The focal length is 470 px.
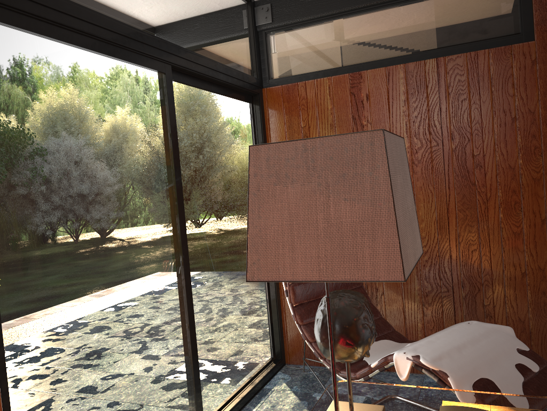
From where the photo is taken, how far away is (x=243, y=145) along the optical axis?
315 cm

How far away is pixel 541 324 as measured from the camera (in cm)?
275

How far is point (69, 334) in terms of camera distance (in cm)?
168

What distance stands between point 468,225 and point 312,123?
1.19m

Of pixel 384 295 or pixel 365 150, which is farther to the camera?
pixel 384 295

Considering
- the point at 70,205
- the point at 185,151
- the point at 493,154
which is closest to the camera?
the point at 70,205

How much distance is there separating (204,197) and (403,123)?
1325 mm

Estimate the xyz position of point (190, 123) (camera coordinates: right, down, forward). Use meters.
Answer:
(-0.45, -0.44, 2.57)

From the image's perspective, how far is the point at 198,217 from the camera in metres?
2.58

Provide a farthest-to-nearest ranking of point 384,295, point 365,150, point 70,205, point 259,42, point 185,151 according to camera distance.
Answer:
point 259,42
point 384,295
point 185,151
point 70,205
point 365,150

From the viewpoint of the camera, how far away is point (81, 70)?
181cm

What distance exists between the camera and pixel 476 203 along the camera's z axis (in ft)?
9.33

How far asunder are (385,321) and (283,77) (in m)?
1.75

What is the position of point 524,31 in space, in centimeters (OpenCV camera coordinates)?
(143, -99, 270)

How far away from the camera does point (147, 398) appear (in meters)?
2.04

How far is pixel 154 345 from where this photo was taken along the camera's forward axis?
2101 mm

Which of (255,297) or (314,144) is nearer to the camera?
(314,144)

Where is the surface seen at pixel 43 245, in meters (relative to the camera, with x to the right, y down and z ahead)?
(-0.78, 0.14, 1.60)

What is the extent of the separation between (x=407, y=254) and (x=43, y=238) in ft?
4.09

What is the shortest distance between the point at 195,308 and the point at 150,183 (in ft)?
2.45

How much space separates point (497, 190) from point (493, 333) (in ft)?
3.22

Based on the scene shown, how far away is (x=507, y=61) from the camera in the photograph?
272cm

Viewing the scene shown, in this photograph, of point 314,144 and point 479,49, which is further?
point 479,49
